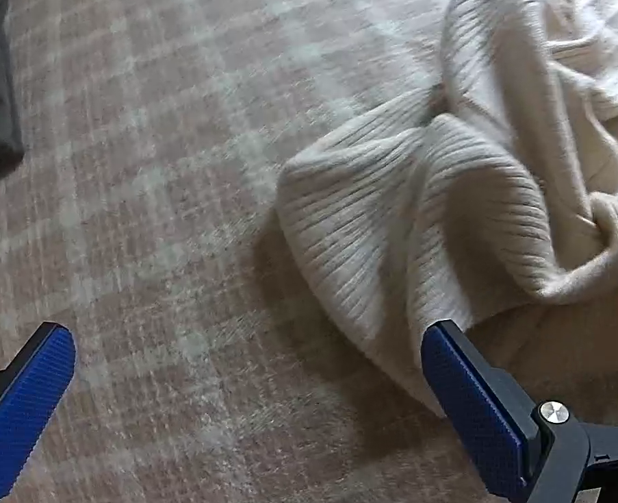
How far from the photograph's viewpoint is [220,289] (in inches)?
6.85

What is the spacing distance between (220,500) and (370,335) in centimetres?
9.2

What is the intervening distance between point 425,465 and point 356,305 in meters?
0.077

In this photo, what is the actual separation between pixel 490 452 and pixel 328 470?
96 mm

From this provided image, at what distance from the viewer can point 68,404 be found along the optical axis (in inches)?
6.26

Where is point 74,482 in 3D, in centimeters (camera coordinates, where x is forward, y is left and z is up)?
(14.9, 10.0, -11.0)

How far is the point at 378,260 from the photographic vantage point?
0.524 feet

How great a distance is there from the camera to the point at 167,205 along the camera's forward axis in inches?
7.24

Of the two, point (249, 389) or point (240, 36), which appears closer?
point (249, 389)

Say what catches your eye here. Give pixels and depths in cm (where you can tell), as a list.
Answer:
- checked cover (187,45): 20.9 cm
- cream cardigan (563,148)

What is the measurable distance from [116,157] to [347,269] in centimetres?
12.7

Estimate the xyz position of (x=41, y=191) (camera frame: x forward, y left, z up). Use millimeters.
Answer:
(186, 139, 28)

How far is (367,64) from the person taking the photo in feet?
0.669

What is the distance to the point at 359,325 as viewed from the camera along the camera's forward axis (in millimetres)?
156

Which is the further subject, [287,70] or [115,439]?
[287,70]

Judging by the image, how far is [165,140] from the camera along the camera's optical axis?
7.58 inches

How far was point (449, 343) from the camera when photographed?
0.327 feet

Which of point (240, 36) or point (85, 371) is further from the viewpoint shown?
point (240, 36)
